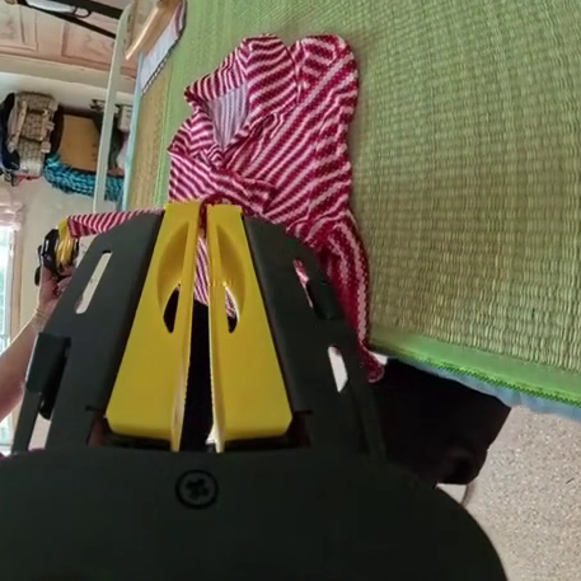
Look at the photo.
- I'd like the distance from the camera to the surface at <273, 75>. Measure in cm. A rough figure will do. Digits only.
= 42
- Please tell me the depth of the surface at <263, 413> as seen from the camera. Measure in cm. A rough figure will do. Digits only.
= 7
- How far into the scene is the surface at <18, 143>, counting from the camera? Measure in cm. A rough figure will do. Digits only.
= 182
- Which has the lower depth value, the surface at <318, 13> or the surface at <230, 4>?
= surface at <318, 13>
